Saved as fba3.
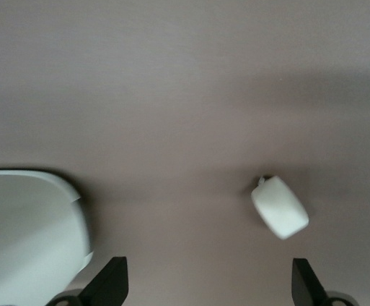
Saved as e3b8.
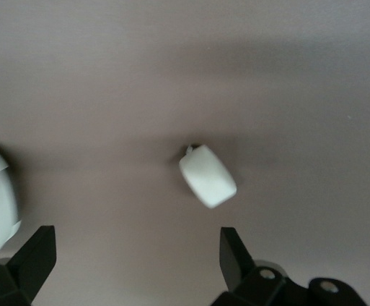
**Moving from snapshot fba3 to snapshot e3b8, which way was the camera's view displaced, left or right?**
right

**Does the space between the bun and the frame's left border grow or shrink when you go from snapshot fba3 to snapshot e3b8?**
shrink

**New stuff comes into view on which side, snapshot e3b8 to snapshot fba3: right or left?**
left

